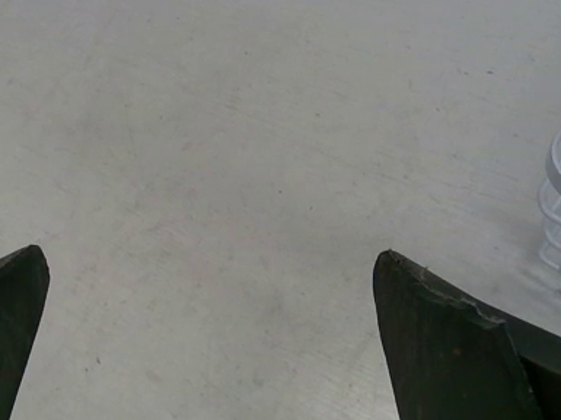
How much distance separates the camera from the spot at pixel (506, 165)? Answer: approx. 14.2 inches
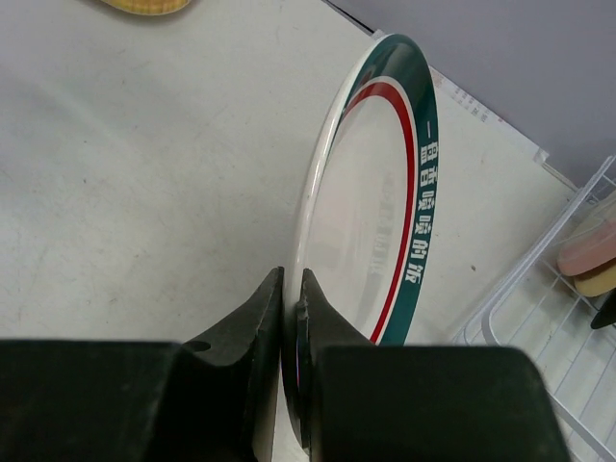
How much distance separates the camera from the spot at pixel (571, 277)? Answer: approx. 17.8 inches
